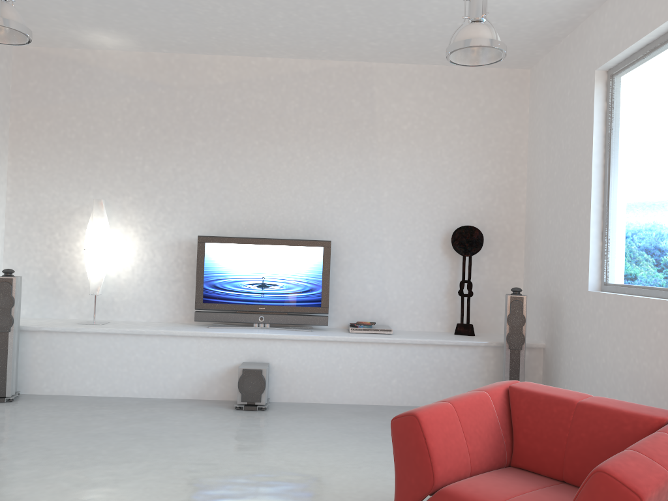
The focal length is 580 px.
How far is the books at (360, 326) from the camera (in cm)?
590.7
